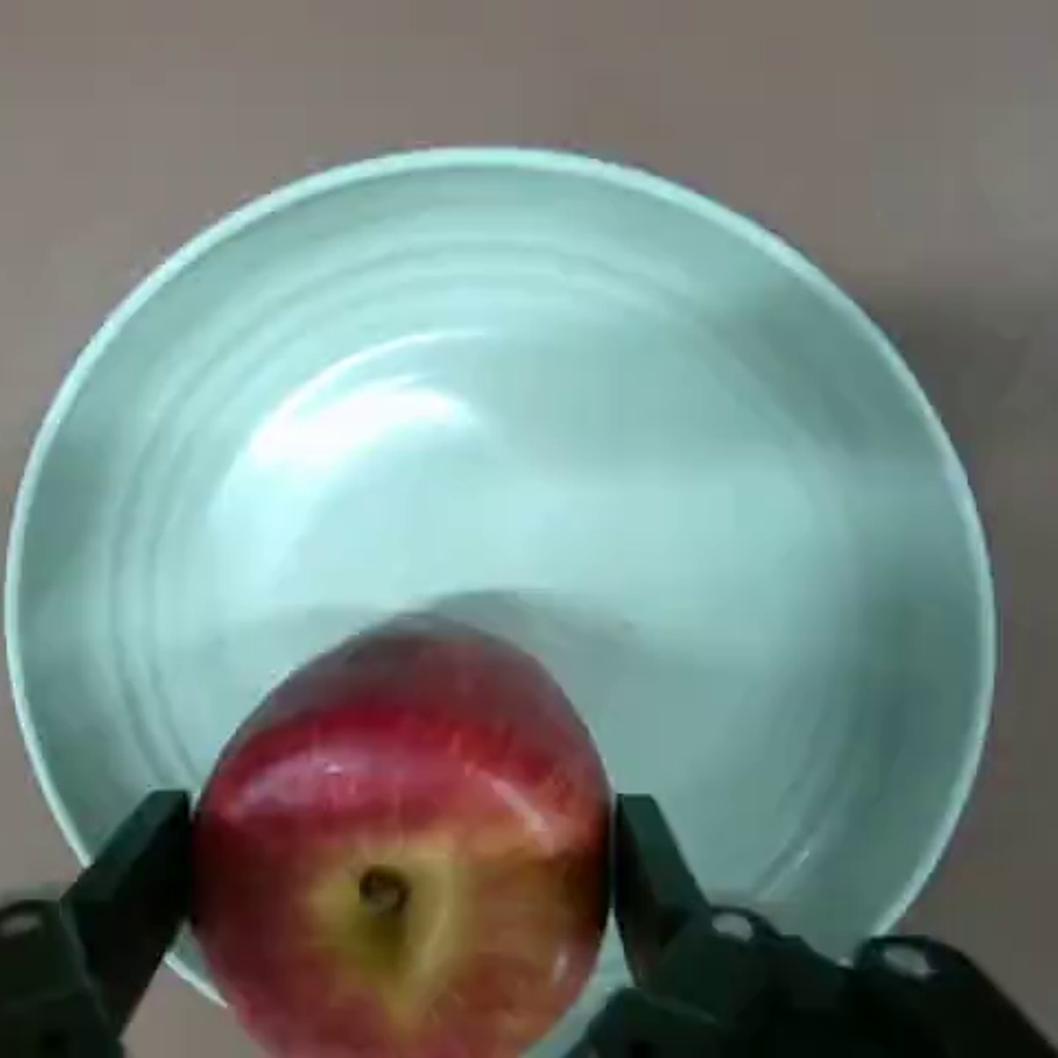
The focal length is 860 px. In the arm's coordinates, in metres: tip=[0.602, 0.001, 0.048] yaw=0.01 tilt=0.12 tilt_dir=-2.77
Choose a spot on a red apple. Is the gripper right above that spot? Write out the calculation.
Red apple: pixel (400, 871)
Where the gripper would land: (406, 818)
Offset right in the picture ≈ 0.005 m
Offset up in the picture ≈ 0.008 m (as if seen from straight overhead; perspective puts the point's pixel below the landing spot)
Picture right, in the arm's axes = (cos(yaw), sin(yaw)) = (cos(0.01), sin(0.01)) = (1.000, 0.010)
Picture up, in the arm's axes = (-sin(yaw), cos(yaw)) = (-0.010, 1.000)
Move = offset right × picture right + offset up × picture up = 0.005 × (1.000, 0.010) + 0.008 × (-0.010, 1.000) = (0.005, 0.008) m
Goal = tip + move = (0.602, 0.001) + (0.005, 0.008) = (0.607, 0.009) m
Length of the move = √(0.005² + 0.008²) = 0.009 m
Lined up (within 0.02 m)? 0.009 < 0.02, so yes
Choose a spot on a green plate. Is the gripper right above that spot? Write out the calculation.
Green plate: pixel (492, 441)
Where the gripper would land: (406, 818)
Offset right in the picture ≈ 0.013 m
Offset up in the picture ≈ 0.067 m
Picture right, in the arm's axes = (cos(yaw), sin(yaw)) = (cos(0.01), sin(0.01)) = (1.000, 0.010)
Picture up, in the arm's axes = (-sin(yaw), cos(yaw)) = (-0.010, 1.000)
Move = offset right × picture right + offset up × picture up = 0.013 × (1.000, 0.010) + 0.067 × (-0.010, 1.000) = (0.012, 0.067) m
Goal = tip + move = (0.602, 0.001) + (0.012, 0.067) = (0.614, 0.068) m
Length of the move = √(0.012² + 0.067²) = 0.068 m
Lined up (within 0.02 m)? 0.068 ≥ 0.02, so no
